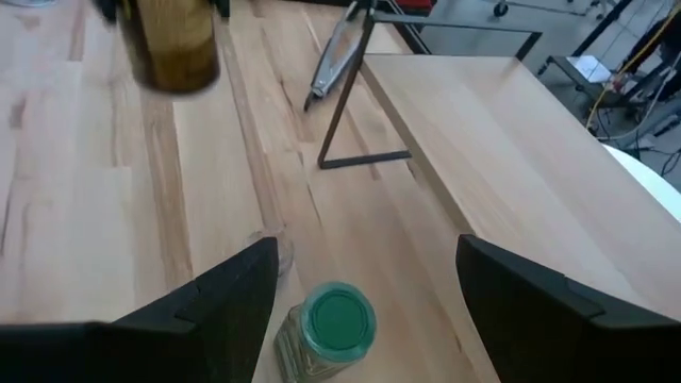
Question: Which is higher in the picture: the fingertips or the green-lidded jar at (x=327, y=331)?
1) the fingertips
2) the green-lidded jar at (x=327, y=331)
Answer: 1

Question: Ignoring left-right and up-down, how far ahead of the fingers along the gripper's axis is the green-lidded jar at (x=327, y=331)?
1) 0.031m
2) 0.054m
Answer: 2

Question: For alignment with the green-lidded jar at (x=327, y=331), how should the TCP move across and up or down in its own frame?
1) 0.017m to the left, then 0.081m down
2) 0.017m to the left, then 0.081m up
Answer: 1

